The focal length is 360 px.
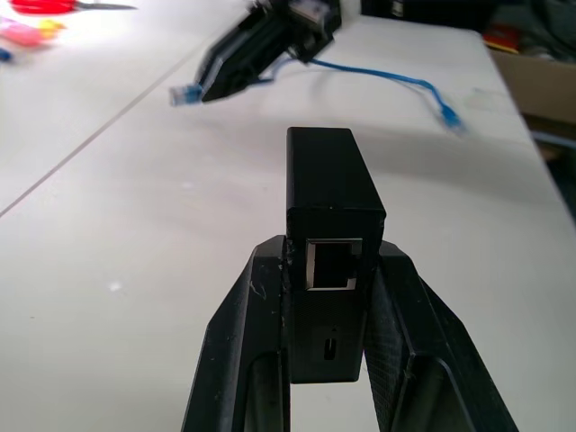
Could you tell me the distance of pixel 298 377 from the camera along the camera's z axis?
92 mm

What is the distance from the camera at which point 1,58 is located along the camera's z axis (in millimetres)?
403

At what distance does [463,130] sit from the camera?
346 millimetres

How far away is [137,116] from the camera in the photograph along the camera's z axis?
12.51 inches

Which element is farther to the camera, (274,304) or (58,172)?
(58,172)

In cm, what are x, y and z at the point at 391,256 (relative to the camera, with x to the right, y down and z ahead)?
(2.3, 0.9, 8.0)

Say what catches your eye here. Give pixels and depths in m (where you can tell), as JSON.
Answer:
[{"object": "blue Ethernet cable", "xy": [377, 72]}, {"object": "box", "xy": [328, 185], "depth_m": 0.080}]

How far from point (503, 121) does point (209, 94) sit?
0.30 meters

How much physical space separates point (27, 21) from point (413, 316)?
65.8 centimetres

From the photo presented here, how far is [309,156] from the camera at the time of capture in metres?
0.09

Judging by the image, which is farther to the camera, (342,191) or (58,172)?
(58,172)

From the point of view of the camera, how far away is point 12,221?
0.23m

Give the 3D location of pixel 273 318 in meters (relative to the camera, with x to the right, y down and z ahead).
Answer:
(-0.003, 0.018, 0.065)

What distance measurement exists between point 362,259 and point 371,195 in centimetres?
1.4

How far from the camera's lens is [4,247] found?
212mm

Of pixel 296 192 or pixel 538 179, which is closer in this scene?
pixel 296 192

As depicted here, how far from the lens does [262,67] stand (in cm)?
23.3

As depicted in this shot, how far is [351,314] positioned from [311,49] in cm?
20.1
